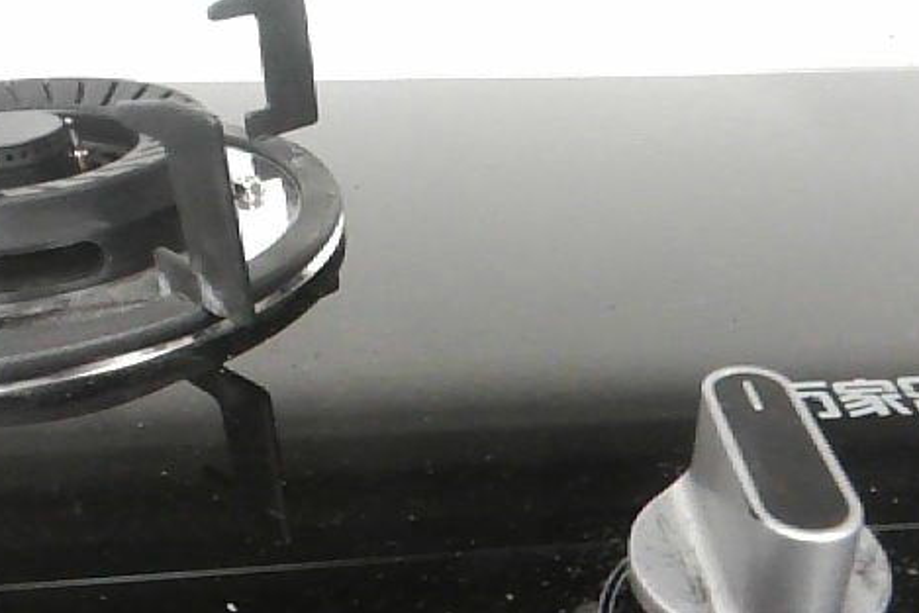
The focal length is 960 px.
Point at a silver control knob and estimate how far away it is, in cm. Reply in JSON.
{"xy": [763, 527], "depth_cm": 14.0}
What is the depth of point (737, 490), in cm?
14.7
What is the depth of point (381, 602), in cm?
18.2
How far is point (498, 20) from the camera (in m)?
0.563
